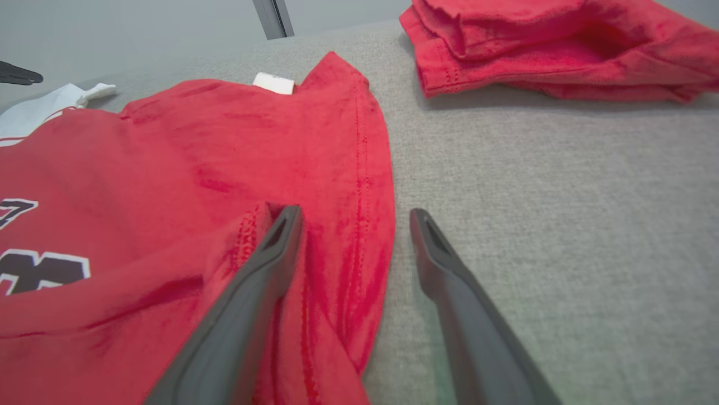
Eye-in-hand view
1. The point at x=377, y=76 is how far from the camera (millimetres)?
Somewhere near 199 millimetres.
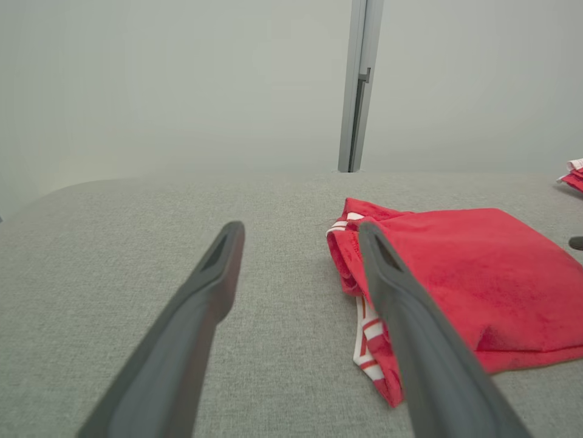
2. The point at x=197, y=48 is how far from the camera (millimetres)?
Somewhere near 670 millimetres.
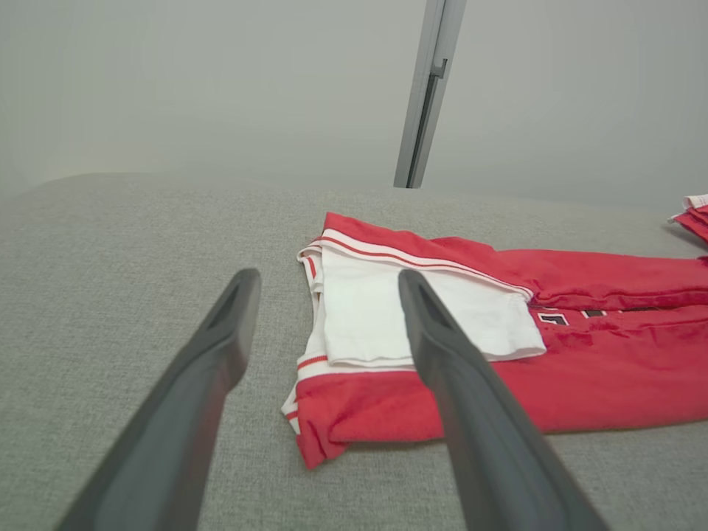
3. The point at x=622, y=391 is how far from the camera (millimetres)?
Somewhere near 221 millimetres.
